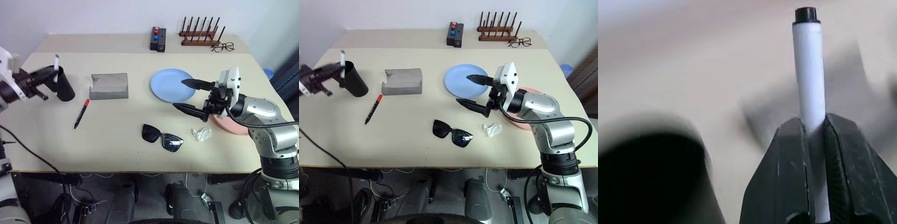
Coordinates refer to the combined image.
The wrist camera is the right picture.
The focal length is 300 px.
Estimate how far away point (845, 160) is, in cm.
7.0
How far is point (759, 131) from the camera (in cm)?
30.6
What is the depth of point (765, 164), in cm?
7.2
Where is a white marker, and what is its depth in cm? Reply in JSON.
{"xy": [808, 71], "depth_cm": 9.4}
